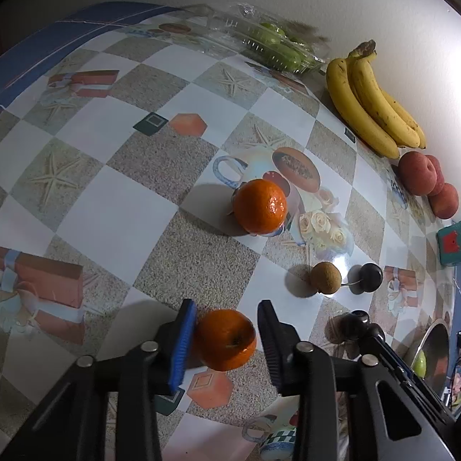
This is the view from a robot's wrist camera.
Looking at the small orange at (259, 202), how wide is it, in millimetres? Just the number.
=> 35
